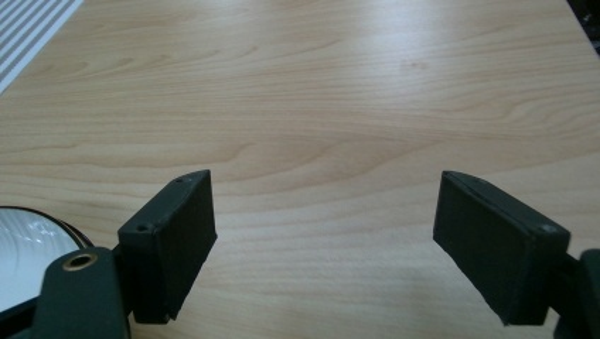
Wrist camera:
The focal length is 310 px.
**Question:** In this image, which is closer: the spot at pixel x=217, y=219 or the mat seen at x=33, y=24? Use a full sentence.
**Answer:** Of the spot at pixel x=217, y=219 and the mat seen at x=33, y=24, the one in front from the camera's view is the spot at pixel x=217, y=219.

**Question:** Please tell me the depth of the spot at pixel x=218, y=48 as seen from the camera. Use centimeters. Use a full sentence.
**Answer:** The distance from the camera to the spot at pixel x=218, y=48 is 25.3 cm.

**Question:** Can you tell me whether the spot at pixel x=139, y=28 or the spot at pixel x=351, y=164 is closer to the camera? Use a full sentence.
**Answer:** Depth-wise, of the spot at pixel x=139, y=28 and the spot at pixel x=351, y=164, the nearer is the spot at pixel x=351, y=164.

**Question:** Give the 3D distance separating the mat seen at x=33, y=24 and the spot at pixel x=218, y=48. Use centimeters. Use a full sentence.
**Answer:** The direct distance between the mat seen at x=33, y=24 and the spot at pixel x=218, y=48 works out to 27.1 cm.

**Question:** Would you say the spot at pixel x=503, y=167 sits under 21 cm away from the camera? Write 1 for yes and 0 for no.
**Answer:** 1

**Question:** Range to the spot at pixel x=508, y=134 (centimeters)? Use a full sentence.
**Answer:** The z-distance from the camera to the spot at pixel x=508, y=134 is 15.9 cm.

**Question:** How far from the camera would you say the spot at pixel x=422, y=287 is (centimeters)? Use a full sentence.
**Answer:** Measured from the camera, the spot at pixel x=422, y=287 is 12.9 cm away.

